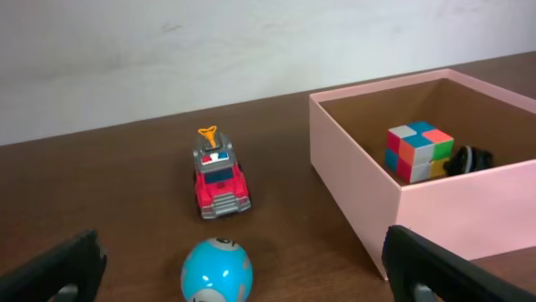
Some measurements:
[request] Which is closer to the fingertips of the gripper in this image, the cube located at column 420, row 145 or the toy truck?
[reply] the toy truck
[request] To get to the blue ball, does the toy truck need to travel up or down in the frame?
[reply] down
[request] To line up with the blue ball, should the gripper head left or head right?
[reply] left
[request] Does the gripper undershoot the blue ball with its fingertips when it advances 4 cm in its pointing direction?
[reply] yes
